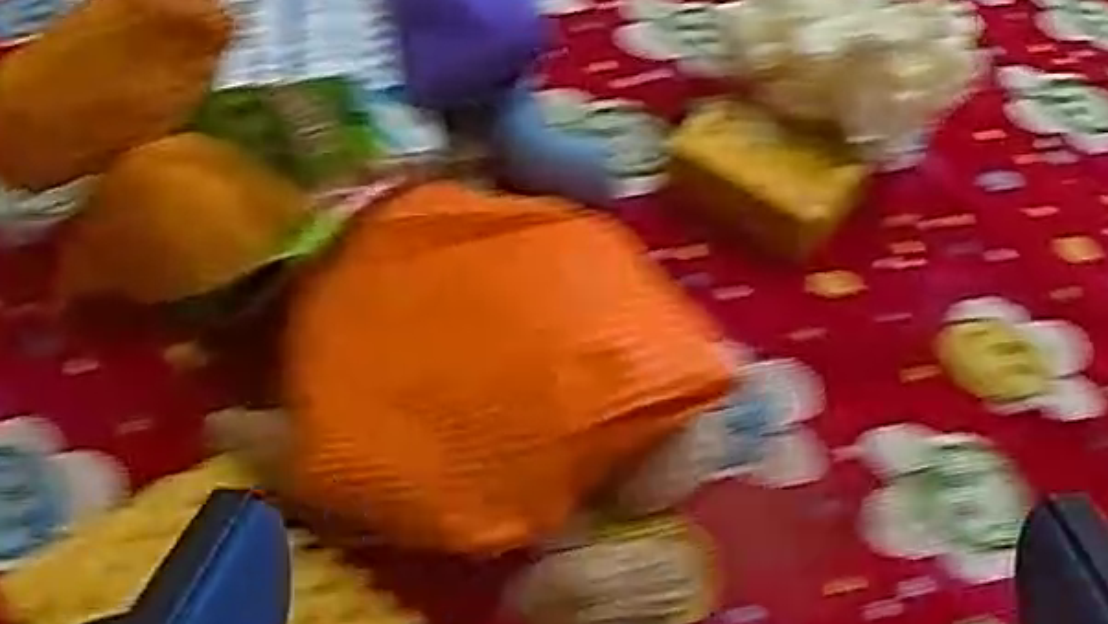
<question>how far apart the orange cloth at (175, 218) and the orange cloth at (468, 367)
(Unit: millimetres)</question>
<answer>66 millimeters</answer>
